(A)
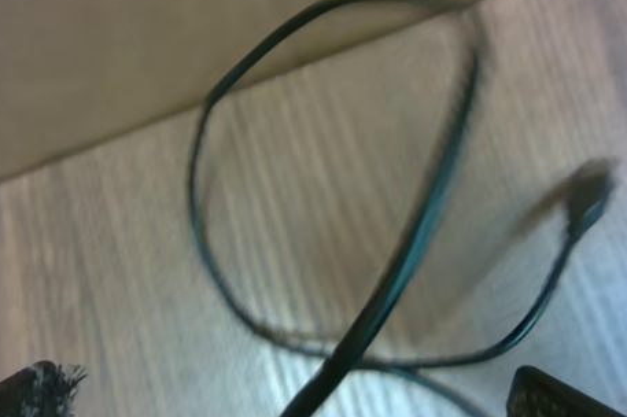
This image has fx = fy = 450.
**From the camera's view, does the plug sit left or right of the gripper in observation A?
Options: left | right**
right

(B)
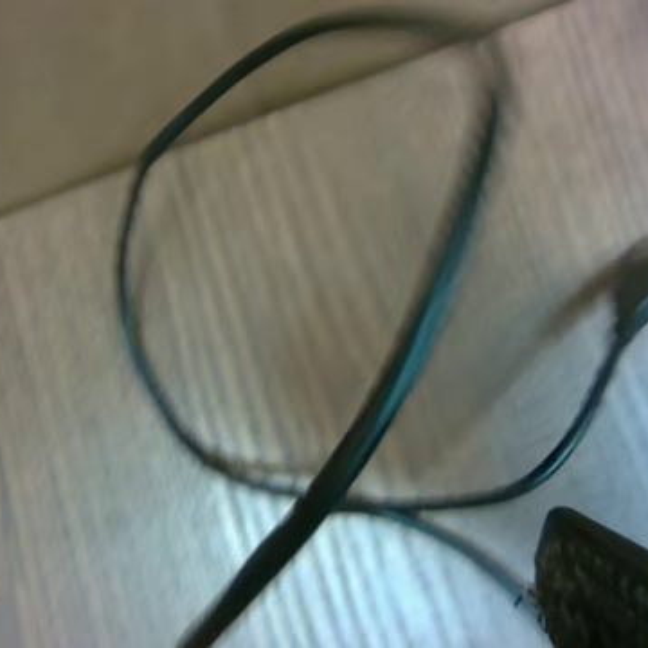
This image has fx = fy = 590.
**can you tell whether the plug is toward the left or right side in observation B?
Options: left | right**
right

